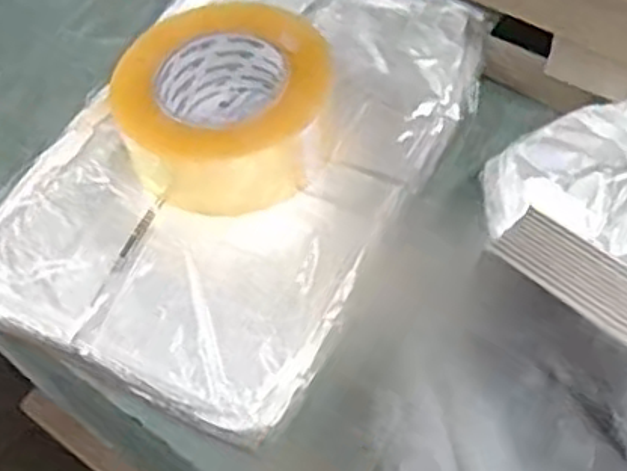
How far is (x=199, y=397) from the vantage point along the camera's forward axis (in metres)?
0.460

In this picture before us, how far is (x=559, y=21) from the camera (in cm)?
52.7

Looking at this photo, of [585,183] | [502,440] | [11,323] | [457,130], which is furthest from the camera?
[457,130]

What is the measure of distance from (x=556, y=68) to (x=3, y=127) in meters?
0.376

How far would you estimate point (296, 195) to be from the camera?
529mm

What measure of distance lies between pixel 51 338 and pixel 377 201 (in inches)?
7.95

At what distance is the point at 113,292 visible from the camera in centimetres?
50.3

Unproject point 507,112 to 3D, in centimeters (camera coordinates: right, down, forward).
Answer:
(12.8, -8.1, 57.9)

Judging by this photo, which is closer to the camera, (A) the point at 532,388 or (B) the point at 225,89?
(A) the point at 532,388

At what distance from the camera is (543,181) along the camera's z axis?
0.463 meters

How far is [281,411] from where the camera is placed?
1.472 ft

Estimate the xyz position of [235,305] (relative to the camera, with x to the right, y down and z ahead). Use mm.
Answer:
(-43, 39, 487)

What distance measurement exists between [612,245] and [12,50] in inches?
18.39

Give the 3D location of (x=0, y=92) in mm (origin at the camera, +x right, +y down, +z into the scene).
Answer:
(-226, -103, 633)

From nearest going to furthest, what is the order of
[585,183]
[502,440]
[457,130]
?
[502,440] < [585,183] < [457,130]

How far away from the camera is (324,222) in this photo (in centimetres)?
51.5

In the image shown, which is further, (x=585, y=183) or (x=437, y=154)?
(x=437, y=154)

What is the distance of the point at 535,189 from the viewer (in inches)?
18.17

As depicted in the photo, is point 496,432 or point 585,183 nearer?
point 496,432

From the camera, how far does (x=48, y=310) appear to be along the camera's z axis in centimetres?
50.5

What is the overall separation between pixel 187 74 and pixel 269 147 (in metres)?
0.089

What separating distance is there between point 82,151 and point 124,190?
0.148ft

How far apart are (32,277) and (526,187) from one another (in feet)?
0.941
